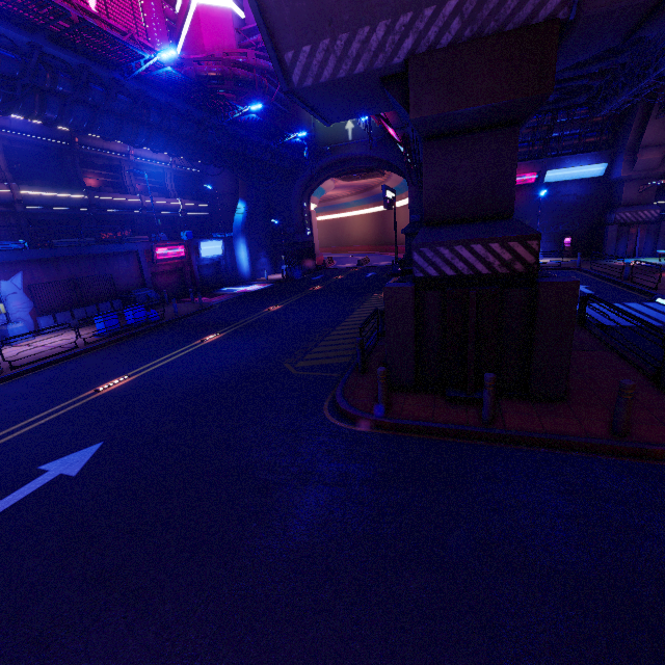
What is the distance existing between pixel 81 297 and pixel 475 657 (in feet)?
82.4

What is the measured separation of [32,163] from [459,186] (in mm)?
30608

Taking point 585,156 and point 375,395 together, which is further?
point 585,156

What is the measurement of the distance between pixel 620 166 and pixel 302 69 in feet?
103

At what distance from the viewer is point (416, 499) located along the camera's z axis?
5383 millimetres

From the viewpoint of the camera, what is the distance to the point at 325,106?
9180mm

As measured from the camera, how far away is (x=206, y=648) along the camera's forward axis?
11.9 feet

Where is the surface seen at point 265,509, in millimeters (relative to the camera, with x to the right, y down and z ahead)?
(-1098, 2901, 5445)

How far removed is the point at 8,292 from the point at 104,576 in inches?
790

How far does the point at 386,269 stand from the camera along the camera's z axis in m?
36.6

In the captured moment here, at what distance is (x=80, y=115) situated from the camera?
16.5 metres

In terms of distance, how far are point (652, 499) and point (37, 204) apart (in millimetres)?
33487

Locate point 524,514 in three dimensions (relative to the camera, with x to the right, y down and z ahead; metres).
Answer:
(2.84, 2.70, 4.93)

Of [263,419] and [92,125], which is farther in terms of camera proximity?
[92,125]

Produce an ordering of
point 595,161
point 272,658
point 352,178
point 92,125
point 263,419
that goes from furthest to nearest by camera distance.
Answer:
point 352,178 → point 595,161 → point 92,125 → point 263,419 → point 272,658

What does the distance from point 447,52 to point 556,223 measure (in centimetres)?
3154

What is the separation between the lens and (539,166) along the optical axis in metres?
29.8

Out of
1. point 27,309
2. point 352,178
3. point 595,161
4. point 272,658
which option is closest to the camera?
point 272,658

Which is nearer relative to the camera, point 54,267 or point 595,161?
point 54,267

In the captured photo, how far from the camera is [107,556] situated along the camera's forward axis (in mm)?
4859

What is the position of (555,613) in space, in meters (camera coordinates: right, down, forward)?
(2.46, 3.11, 3.67)

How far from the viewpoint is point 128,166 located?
99.7ft

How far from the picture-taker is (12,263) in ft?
58.6
